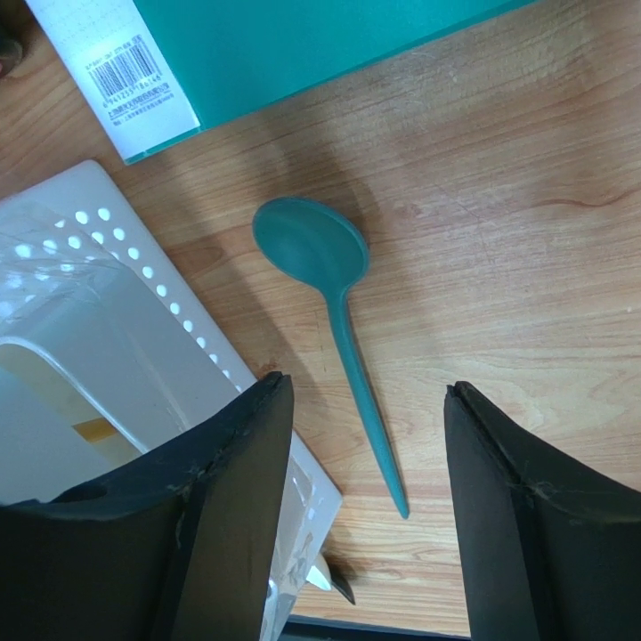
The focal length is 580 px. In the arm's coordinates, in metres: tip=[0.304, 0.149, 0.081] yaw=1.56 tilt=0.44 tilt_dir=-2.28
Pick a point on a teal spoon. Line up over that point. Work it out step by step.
Teal spoon: pixel (311, 243)
Spot straight below the gripper: (434, 263)
Gap right in the image ≈ -0.040 m
Gap up in the image ≈ 0.009 m
Image right, in the arm's axes = (cos(yaw), sin(yaw)) = (cos(1.56), sin(1.56)) = (0.011, 1.000)
Image up, in the arm's axes = (-sin(yaw), cos(yaw)) = (-1.000, 0.011)
Move = gap right × image right + gap up × image up = -0.040 × (0.011, 1.000) + 0.009 × (-1.000, 0.011) = (-0.009, -0.040) m
New position = tip + move = (0.304, 0.149) + (-0.009, -0.040) = (0.295, 0.109) m
Distance to move = √((-0.009)² + (-0.040)²) = 0.041 m
Lined up before moving (within 0.02 m)? 0.041 ≥ 0.02, so no
